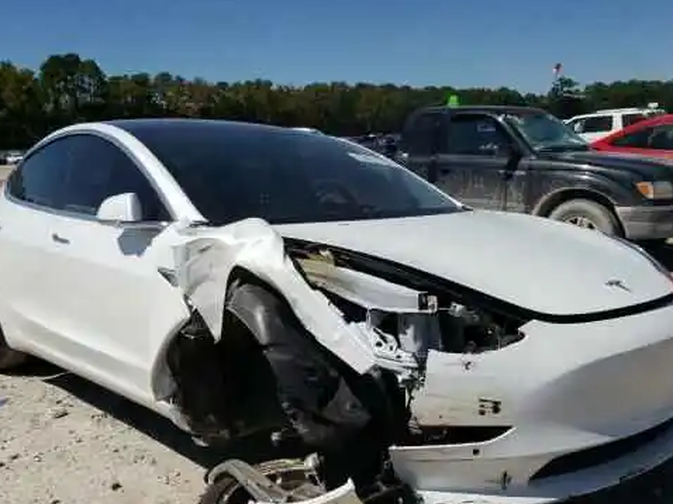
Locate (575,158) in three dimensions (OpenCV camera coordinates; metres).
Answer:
(2.44, -0.96, 8.59)

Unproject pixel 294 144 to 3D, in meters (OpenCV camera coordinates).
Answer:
(-0.21, -0.55, 4.28)

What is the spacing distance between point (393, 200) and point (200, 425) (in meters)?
1.45

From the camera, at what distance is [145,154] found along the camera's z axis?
3.84 m

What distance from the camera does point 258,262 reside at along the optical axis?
276 cm

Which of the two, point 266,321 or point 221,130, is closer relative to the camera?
point 266,321

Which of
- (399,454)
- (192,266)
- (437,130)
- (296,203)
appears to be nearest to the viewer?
(399,454)

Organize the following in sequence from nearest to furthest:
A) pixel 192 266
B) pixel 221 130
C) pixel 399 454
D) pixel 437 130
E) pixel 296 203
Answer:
pixel 399 454, pixel 192 266, pixel 296 203, pixel 221 130, pixel 437 130

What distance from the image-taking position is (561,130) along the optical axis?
377 inches

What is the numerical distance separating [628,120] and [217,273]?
19.4 m

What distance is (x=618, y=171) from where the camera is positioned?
27.3ft

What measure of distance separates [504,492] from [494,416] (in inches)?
9.3

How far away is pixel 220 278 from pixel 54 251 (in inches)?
62.7

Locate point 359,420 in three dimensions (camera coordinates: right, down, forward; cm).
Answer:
(7, 49, 239)

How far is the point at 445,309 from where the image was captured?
2.59 meters

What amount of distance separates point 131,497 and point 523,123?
22.9 ft

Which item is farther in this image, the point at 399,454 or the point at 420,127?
the point at 420,127

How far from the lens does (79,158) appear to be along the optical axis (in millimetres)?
4408

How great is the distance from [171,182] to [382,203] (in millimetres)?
974

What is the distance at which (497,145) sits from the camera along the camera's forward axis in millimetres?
9165

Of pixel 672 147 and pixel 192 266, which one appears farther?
pixel 672 147

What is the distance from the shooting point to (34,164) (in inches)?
196

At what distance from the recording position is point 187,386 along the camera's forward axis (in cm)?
318
